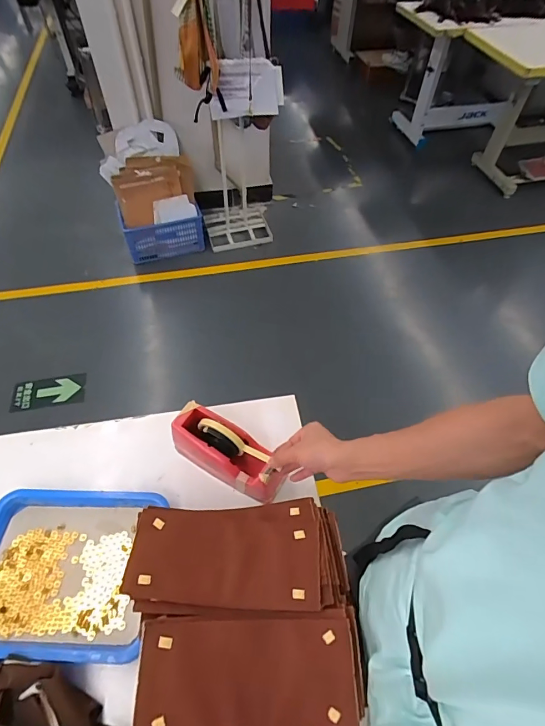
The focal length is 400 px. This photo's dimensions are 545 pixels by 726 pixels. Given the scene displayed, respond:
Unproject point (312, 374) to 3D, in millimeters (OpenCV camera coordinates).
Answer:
(245, 73, 2427)

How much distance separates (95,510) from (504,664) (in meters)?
0.585

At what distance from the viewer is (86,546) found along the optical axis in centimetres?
61.6

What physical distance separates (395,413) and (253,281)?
126.8cm

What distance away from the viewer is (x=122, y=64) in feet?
5.189

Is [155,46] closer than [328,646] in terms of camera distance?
No

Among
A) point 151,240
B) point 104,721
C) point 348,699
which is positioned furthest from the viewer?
point 151,240

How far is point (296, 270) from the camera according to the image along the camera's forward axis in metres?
2.006

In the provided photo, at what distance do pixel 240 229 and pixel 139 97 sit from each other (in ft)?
2.250

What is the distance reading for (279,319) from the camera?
2216 millimetres

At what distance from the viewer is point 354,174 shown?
2364 mm

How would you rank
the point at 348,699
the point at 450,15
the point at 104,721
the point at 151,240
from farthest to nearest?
1. the point at 450,15
2. the point at 151,240
3. the point at 104,721
4. the point at 348,699

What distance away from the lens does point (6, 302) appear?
1.778 m

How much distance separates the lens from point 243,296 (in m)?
2.057

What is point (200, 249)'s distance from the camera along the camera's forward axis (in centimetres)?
195.3

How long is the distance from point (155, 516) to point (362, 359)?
201.4cm

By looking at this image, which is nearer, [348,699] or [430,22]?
[348,699]

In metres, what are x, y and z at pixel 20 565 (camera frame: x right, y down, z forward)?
(-0.379, 0.305, 0.599)

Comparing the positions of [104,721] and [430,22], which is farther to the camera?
[430,22]

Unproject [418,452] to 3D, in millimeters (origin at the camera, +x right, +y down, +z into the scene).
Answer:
(179, 110, 488)

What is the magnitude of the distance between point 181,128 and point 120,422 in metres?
1.428

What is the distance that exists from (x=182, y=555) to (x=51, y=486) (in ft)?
0.978

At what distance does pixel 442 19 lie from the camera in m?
2.096
